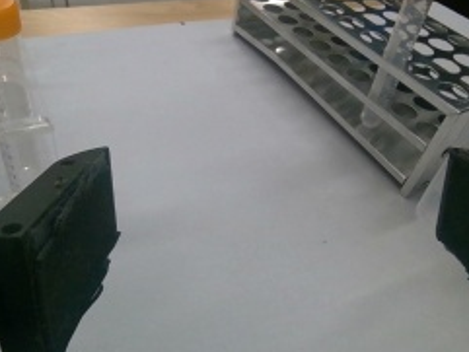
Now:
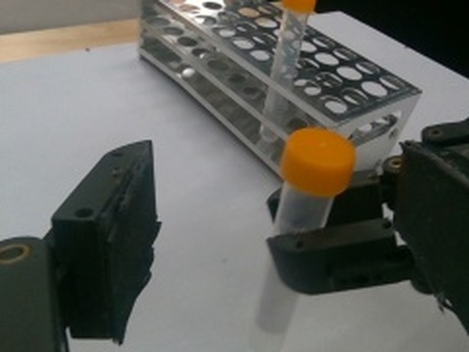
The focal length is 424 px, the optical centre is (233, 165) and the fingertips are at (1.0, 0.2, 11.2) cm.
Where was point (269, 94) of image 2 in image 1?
[377, 76]
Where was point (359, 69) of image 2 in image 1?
out of view
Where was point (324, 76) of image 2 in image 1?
[439, 62]
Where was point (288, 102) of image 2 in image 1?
[400, 85]
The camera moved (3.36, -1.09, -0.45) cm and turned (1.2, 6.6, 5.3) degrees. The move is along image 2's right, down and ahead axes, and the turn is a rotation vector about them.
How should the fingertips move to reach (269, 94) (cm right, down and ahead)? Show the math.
Match in image 1: (377, 76)
Lens distortion: small
Without the rotation = (377, 76) rotated by (-1.2, -6.6, -5.3) degrees = (316, 78)
Disparity in x = 316 - 269 = 47 px
Pixels from centre = 316 - 233 = 83 px
Depth = (focal length * move right - pixels from centre * move ahead) / disparity = (424 * 3.36 - 83 * (-0.45)) / 47 = (1424.64 - (-37.35)) / 47 = 1461.99 / 47 = 31.1 cm
Right of the camera = (x - centre x) * depth / focal length = (269 - 233) * 31.1 / 424 = 2.6 cm
Down from the camera = (y - centre y) * depth / focal length = (94 - 165) * 31.1 / 424 = -5.2 cm
Offset = (right, down, depth) - fingertips = (2.6, -5.2, 31.1) - (1.0, 0.2, 11.2) = (1.6, -5.4, 19.9) cm
Between the fingers? no
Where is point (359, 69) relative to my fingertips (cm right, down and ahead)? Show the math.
Match in image 1: out of view, so can't triangulate
Depth ~ 32.2 cm
Right of the camera = (x - centre x) * depth / focal length = (359 - 233) * 32.2 / 424 = 9.6 cm
Down from the camera = (y - centre y) * depth / focal length = (69 - 165) * 32.2 / 424 = -7.3 cm
Offset = (right, down, depth) - fingertips = (9.6, -7.3, 32.2) - (1.0, 0.2, 11.2) = (8.6, -7.5, 21.0) cm
Between the fingers? no
